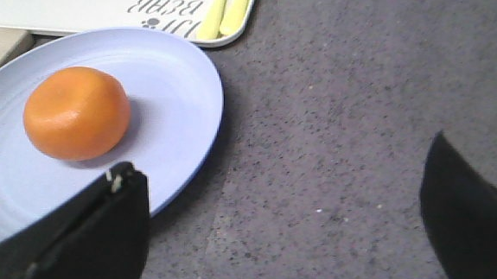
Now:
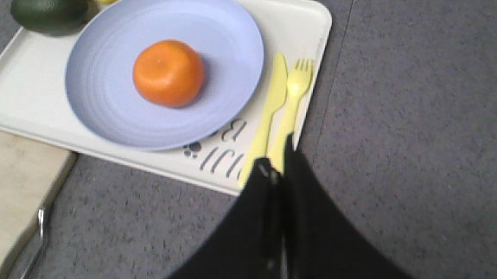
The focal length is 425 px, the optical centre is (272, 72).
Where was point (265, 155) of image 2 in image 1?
[221, 17]
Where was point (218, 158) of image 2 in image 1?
[176, 26]
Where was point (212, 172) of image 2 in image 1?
[170, 34]
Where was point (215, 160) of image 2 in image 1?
[173, 28]
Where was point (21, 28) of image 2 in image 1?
out of view
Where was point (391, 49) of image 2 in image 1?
out of view
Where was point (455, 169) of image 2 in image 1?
[400, 11]
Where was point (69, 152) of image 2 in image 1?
[27, 29]
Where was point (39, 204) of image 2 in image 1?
out of view
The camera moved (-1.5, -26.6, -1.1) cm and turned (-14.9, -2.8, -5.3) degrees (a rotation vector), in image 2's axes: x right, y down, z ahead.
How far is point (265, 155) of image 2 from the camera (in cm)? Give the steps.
Match in image 1: (221, 17)
Lens distortion: small
Corrected for the turn = (221, 17) rotated by (14.9, 2.8, 5.3) degrees = (250, -105)
Parallax in y = -105 - 155 = -260 px
Pixels from centre = -105 - 72 = -177 px
Depth = (focal length × move down - pixels from centre × move ahead) / parallax = (425 × (-26.6) - (-177) × (-1.1)) / (-260) = (-11305 - 194.7) / (-260) = -11499.7 / (-260) = 44.2 cm
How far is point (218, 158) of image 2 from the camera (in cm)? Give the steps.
Match in image 1: (176, 26)
Lens distortion: small
Corrected for the turn = (176, 26) rotated by (14.9, 2.8, 5.3) degrees = (202, -99)
Parallax in y = -99 - 158 = -257 px
Pixels from centre = -99 - 72 = -171 px
Depth = (focal length × move down - pixels from centre × move ahead) / parallax = (425 × (-26.6) - (-171) × (-1.1)) / (-257) = (-11305 - 188.1) / (-257) = -11493.1 / (-257) = 44.7 cm
